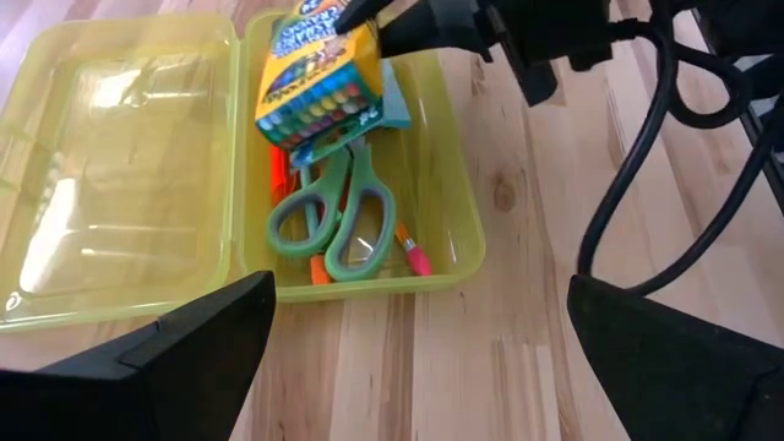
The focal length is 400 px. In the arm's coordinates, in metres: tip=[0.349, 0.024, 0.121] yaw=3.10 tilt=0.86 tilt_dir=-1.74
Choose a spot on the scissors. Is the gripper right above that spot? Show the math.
Scissors: pixel (349, 159)
Going straight down, the gripper lands at: (379, 368)
Offset right in the image ≈ -0.025 m
Offset up in the image ≈ 0.129 m
Image right, in the arm's axes = (cos(yaw), sin(yaw)) = (cos(3.10), sin(3.10)) = (-0.999, 0.042)
Image up, in the arm's axes = (-sin(yaw), cos(yaw)) = (-0.042, -0.999)
Move = offset right × image right + offset up × image up = -0.025 × (-0.999, 0.042) + 0.129 × (-0.042, -0.999) = (0.020, -0.130) m
New position = tip + move = (0.349, 0.024) + (0.020, -0.130) = (0.369, -0.106) m
Length of the move = √(0.020² + (-0.130)²) = 0.132 m
Lined up (within 0.02 m)? 0.132 ≥ 0.02, so no
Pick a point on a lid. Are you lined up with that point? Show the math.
Lid: pixel (118, 134)
Going straight down, the gripper lands at: (379, 368)
Offset right in the image ≈ -0.182 m
Offset up in the image ≈ 0.145 m
Image right, in the arm's axes = (cos(yaw), sin(yaw)) = (cos(3.10), sin(3.10)) = (-0.999, 0.042)
Image up, in the arm's axes = (-sin(yaw), cos(yaw)) = (-0.042, -0.999)
Move = offset right × image right + offset up × image up = -0.182 × (-0.999, 0.042) + 0.145 × (-0.042, -0.999) = (0.176, -0.152) m
New position = tip + move = (0.349, 0.024) + (0.176, -0.152) = (0.525, -0.128) m
Length of the move = √(0.176² + (-0.152)²) = 0.233 m
Lined up (within 0.02 m)? 0.233 ≥ 0.02, so no
